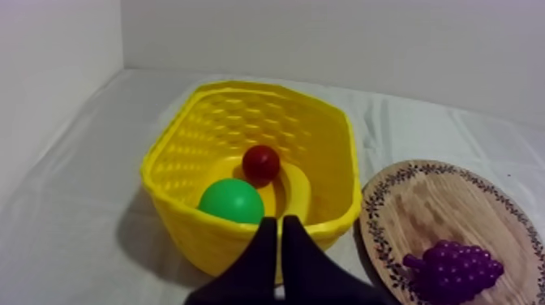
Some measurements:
The yellow basket at <174, 154> has a depth from the camera of 30.5 centimeters.
The green ball at <232, 202> has a depth from the camera of 29.3 centimeters.
The image puts the spot at <45, 129> at a depth of 38.7 centimeters.
